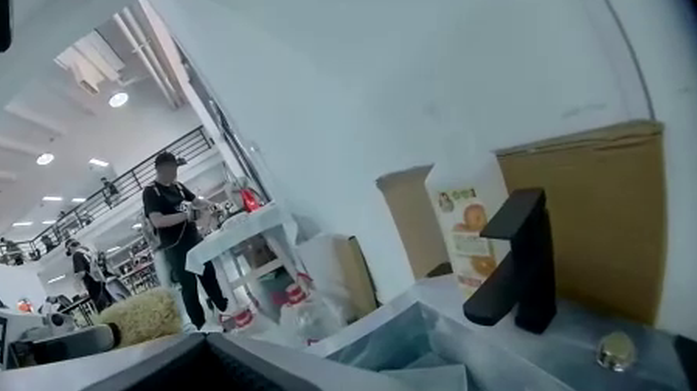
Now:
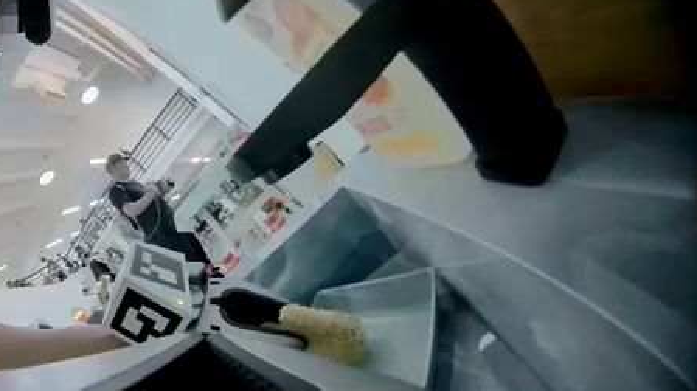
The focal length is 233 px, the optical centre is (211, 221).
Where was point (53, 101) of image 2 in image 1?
[84, 91]
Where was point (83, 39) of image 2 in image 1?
[136, 47]
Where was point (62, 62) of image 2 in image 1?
[107, 59]
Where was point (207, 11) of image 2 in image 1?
[318, 102]
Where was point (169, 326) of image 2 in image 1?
hidden
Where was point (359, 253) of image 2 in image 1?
[410, 347]
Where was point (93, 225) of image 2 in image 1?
[70, 222]
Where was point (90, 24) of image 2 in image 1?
[148, 35]
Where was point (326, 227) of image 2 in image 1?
[399, 325]
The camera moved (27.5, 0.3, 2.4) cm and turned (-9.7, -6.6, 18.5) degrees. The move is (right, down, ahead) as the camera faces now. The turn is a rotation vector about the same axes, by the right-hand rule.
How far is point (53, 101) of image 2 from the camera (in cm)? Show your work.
Same point in image 1: (84, 91)
Lens distortion: too large to triangulate
Estimated depth ≈ 449.0 cm
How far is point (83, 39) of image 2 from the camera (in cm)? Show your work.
Same point in image 1: (136, 47)
Lens distortion: too large to triangulate
Estimated depth ≈ 374.5 cm
